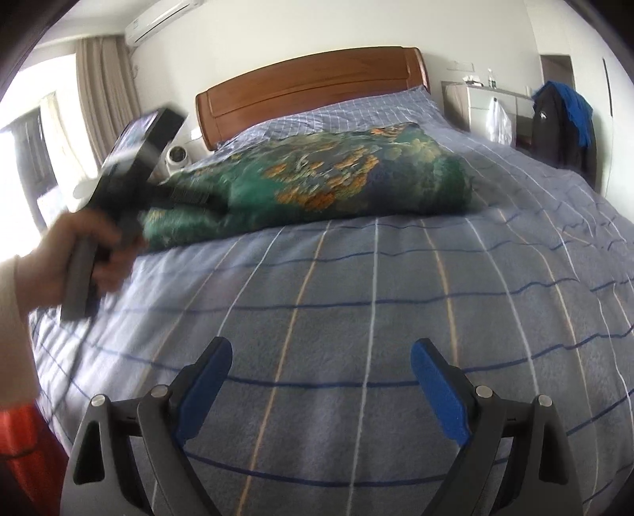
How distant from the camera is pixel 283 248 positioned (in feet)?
0.796

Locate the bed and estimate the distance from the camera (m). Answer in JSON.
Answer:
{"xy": [377, 318], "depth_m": 0.156}

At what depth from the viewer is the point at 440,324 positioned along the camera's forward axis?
141 mm

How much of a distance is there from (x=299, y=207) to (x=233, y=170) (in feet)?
0.411

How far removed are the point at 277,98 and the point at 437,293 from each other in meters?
1.902

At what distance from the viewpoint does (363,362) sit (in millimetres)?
134

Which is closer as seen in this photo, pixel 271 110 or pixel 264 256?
pixel 264 256

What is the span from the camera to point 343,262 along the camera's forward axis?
0.207m

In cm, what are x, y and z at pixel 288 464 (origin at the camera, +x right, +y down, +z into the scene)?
(-1.6, 9.7, 9.3)

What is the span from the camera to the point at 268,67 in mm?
1344

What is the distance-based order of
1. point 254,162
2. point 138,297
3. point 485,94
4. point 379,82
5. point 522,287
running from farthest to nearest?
point 379,82
point 485,94
point 254,162
point 138,297
point 522,287

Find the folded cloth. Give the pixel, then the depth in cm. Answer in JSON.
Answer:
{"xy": [317, 187], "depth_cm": 25.7}

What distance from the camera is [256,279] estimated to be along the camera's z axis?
0.210 meters

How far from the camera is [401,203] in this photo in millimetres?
247

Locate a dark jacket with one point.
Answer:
(563,119)

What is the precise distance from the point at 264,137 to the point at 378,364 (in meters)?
1.445

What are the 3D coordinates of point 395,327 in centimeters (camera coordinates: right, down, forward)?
(4.8, 3.6, 14.7)

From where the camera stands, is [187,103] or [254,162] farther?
[187,103]

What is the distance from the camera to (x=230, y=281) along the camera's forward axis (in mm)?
216

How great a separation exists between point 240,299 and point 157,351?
0.088 metres
